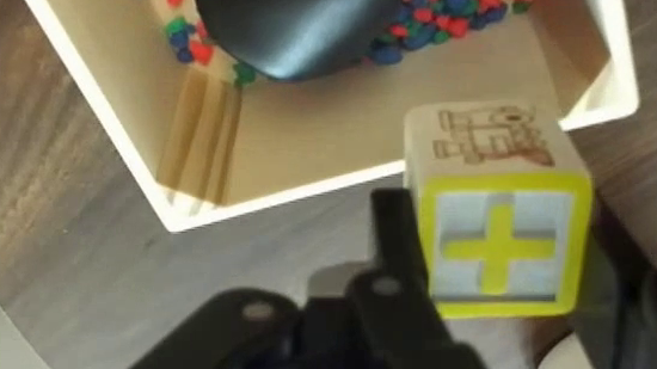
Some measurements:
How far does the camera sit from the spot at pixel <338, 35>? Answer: 20.9 cm
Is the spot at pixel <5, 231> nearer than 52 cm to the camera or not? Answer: Yes
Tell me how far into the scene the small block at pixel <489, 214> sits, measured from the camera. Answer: 15.3 cm
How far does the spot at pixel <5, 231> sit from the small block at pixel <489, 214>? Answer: 23.3 cm
